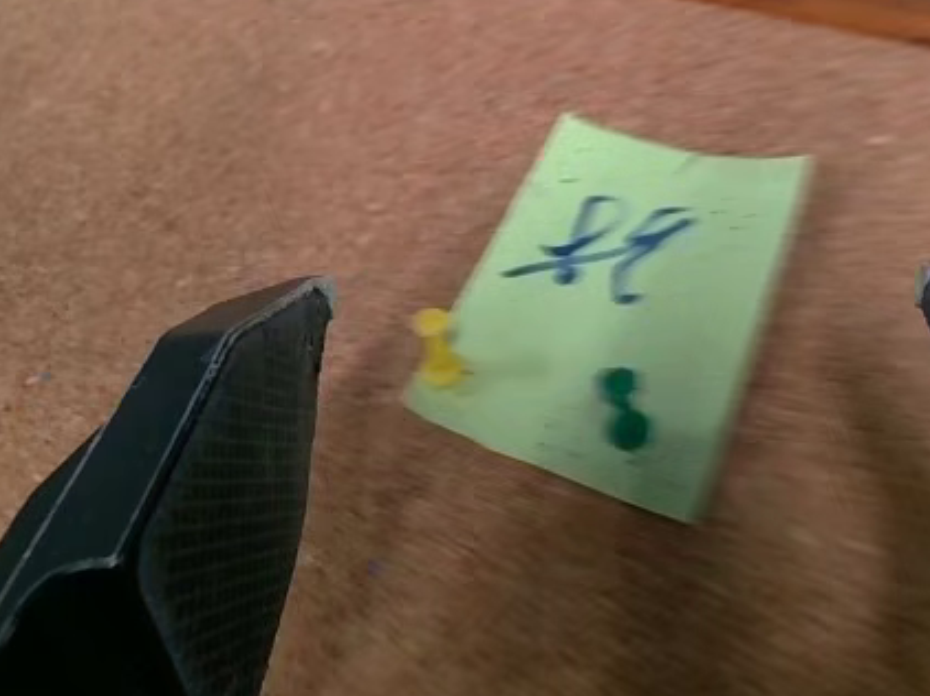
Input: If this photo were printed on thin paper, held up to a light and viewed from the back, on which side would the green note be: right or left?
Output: left
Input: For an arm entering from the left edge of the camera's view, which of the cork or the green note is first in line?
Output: the cork
